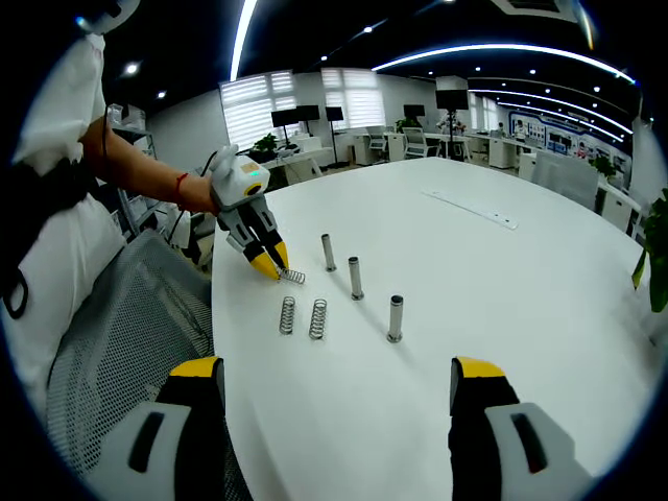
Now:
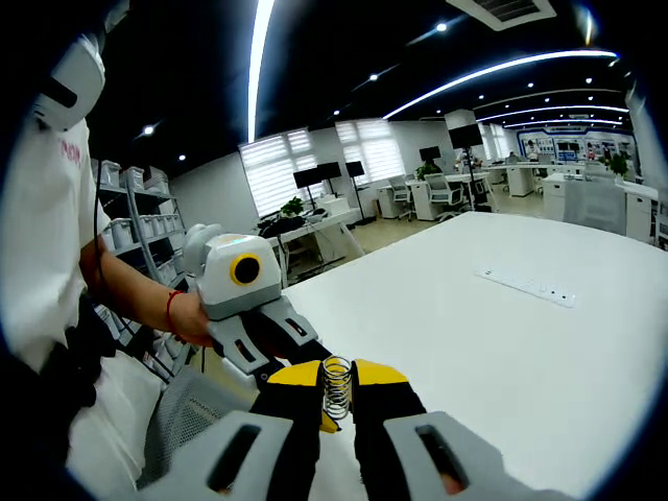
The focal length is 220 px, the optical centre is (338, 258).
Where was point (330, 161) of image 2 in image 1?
[310, 103]
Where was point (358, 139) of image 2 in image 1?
[342, 86]
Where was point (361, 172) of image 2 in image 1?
[340, 118]
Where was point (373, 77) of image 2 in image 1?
[367, 29]
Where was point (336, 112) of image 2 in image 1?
[324, 57]
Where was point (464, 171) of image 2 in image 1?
[445, 132]
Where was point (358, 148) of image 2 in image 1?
[341, 95]
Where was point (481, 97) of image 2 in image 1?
[478, 69]
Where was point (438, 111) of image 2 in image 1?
[430, 72]
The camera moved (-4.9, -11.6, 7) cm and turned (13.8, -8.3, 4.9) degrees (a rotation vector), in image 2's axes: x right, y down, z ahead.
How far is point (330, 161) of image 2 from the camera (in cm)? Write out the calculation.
Match in image 1: (310, 103)
Lens distortion: too large to triangulate
Depth ≈ 466.7 cm
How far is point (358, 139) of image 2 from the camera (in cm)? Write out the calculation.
Match in image 1: (342, 86)
Lens distortion: too large to triangulate
Depth ≈ 478.1 cm
